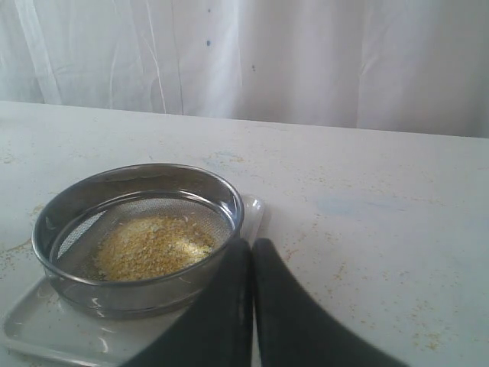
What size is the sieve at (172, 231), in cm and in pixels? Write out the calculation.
True size ~ 18.6 cm
Edge pixels: (43, 265), (243, 213)
Size in the image = sqrt((243 - 43)**2 + (265 - 213)**2) = 207 px
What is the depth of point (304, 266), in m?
0.390
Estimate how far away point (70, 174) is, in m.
0.586
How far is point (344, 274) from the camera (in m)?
0.379
